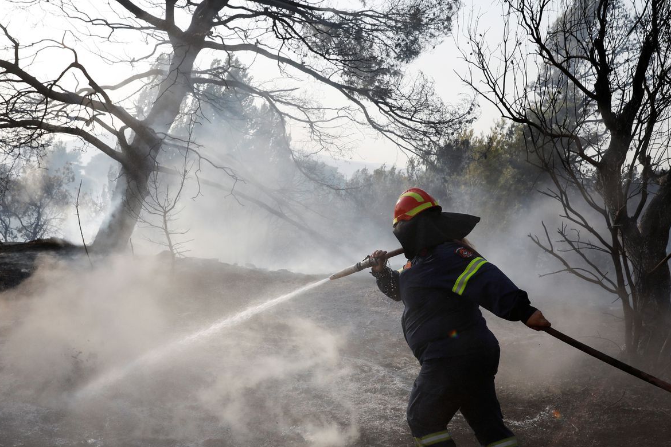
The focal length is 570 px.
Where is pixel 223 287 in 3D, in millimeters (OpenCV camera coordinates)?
(-1774, 1009, 8844)

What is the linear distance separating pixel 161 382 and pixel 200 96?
7.63m

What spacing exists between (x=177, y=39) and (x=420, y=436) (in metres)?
9.48

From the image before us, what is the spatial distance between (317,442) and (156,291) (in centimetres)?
461

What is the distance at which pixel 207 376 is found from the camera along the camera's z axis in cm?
554

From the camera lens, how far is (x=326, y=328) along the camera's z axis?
7.31 m

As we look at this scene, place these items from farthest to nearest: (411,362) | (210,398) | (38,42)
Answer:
(38,42) → (411,362) → (210,398)

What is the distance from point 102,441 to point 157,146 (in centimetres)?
727

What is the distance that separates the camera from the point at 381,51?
36.5 feet

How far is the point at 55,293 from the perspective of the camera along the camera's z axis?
7.61 meters

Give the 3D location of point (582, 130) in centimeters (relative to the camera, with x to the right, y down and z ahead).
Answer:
(481, -183, 1143)

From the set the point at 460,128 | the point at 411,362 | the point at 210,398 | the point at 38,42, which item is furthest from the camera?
the point at 460,128

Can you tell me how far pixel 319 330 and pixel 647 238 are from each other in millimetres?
3750

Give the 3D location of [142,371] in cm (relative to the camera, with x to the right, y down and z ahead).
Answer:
(-192, 146, 552)

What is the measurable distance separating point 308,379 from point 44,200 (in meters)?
25.0

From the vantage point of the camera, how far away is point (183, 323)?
23.4 ft

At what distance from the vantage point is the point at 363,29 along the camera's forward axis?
10.9 m

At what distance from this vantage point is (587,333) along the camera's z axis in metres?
7.27

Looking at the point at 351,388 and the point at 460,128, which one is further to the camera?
the point at 460,128

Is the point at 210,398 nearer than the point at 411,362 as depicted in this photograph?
Yes

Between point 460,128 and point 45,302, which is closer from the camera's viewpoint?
point 45,302

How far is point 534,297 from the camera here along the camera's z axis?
10833 mm

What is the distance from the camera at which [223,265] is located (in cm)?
1040
